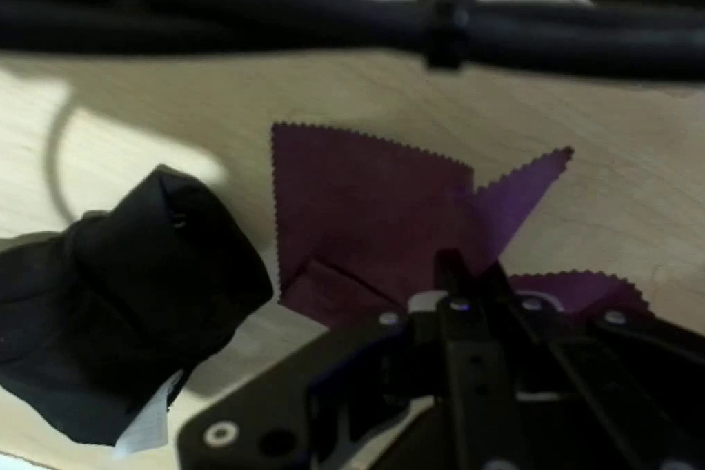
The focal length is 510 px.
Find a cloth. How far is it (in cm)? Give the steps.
Pixel: (96, 309)
Opposite edges: (72, 226), (151, 394)
Span in the image = sqrt((151 - 72)**2 + (394 - 226)**2) = 186 px
Real span ~ 8.1 cm
Distance from the camera = focal length * real span / span in the image = 510 * 8.1 / 186 = 22.2 cm
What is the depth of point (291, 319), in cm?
26.4
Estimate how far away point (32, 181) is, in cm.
22.1
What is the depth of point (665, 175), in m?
0.22
